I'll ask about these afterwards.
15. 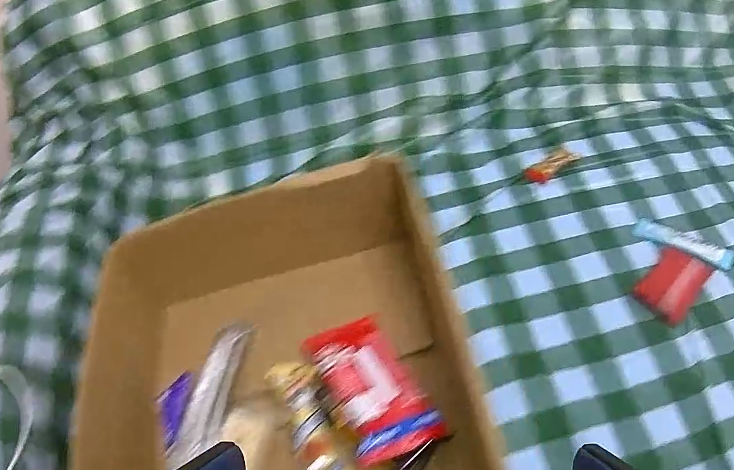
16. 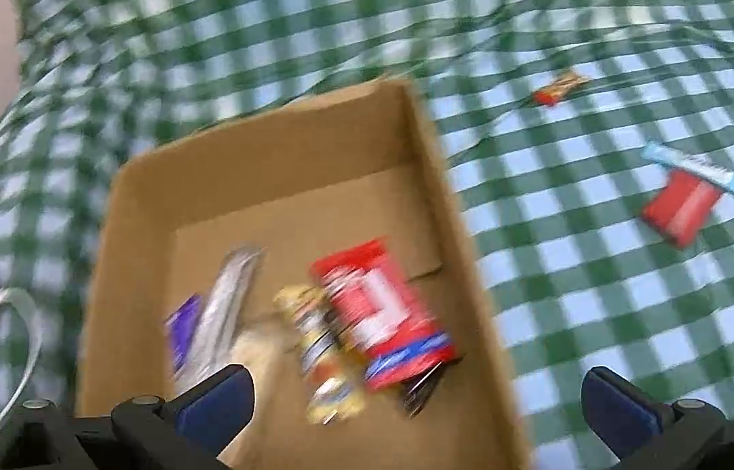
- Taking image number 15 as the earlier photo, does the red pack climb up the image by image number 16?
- yes
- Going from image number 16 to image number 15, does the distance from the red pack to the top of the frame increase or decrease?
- increase
